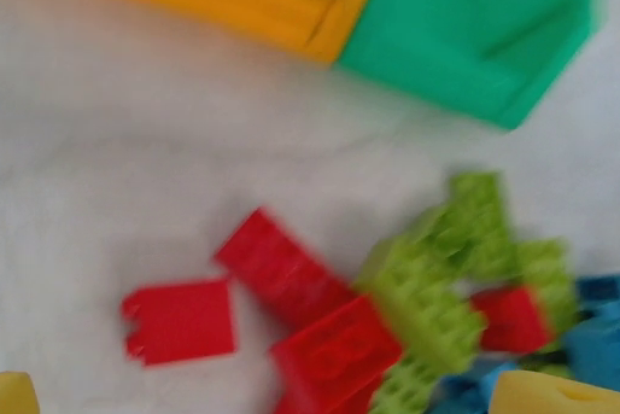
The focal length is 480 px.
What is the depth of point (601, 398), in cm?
7.5
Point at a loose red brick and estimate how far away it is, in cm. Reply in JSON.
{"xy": [180, 321], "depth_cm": 19.7}
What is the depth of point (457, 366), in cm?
21.5
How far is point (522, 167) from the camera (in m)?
0.314
